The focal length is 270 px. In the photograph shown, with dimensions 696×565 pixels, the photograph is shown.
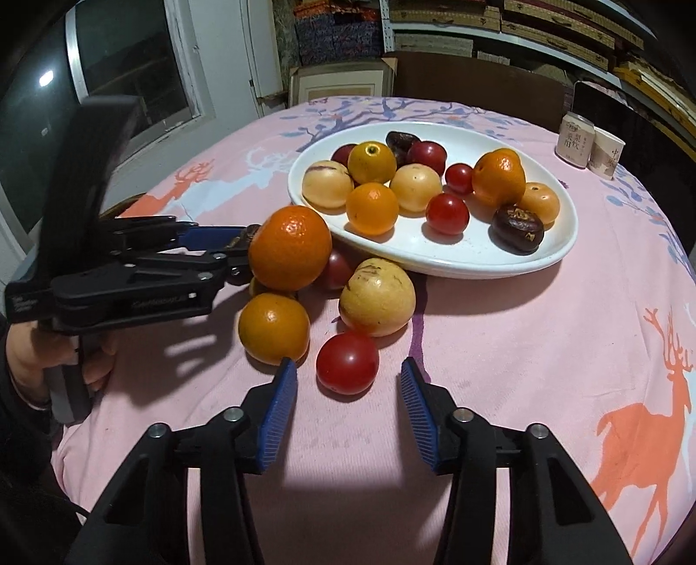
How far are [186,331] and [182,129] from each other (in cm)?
134.0

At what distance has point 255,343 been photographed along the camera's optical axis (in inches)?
4.92

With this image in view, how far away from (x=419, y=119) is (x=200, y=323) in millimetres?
474

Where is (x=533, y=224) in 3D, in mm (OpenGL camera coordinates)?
(130, 51, -153)

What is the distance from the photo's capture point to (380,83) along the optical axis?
101.4 cm

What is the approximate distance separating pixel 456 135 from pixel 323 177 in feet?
0.670

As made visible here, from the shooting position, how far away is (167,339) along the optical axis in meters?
0.157

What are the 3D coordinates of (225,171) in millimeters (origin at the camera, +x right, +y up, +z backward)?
(-166, 166, -302)

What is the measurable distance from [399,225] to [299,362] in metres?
0.121

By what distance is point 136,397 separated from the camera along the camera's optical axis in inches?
5.05

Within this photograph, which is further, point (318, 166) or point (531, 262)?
point (318, 166)

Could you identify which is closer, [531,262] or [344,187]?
[531,262]

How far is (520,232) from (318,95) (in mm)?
1516

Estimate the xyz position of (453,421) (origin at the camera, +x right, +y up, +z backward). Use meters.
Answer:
(0.032, -0.039, -0.072)

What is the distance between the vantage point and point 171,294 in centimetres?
9.8

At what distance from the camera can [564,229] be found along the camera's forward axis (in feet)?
0.503

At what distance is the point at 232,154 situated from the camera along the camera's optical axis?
345mm

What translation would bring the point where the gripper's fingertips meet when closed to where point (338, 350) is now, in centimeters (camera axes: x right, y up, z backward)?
(-0.6, 1.2, 1.0)

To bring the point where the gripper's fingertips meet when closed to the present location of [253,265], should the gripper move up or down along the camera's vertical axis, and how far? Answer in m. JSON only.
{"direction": "up", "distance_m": 0.052}

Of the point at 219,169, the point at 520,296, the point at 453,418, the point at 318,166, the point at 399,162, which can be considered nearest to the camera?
the point at 453,418

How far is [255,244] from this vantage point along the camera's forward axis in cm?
12.4

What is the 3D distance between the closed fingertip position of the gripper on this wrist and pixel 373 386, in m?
0.014

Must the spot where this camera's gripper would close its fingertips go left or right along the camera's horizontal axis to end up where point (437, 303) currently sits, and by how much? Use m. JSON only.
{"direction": "right", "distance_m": 0.052}

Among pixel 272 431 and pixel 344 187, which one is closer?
pixel 272 431

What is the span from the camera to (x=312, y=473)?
4.06 inches

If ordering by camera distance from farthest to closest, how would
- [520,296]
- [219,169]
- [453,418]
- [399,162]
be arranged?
1. [219,169]
2. [399,162]
3. [520,296]
4. [453,418]

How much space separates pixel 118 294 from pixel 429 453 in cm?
12.8
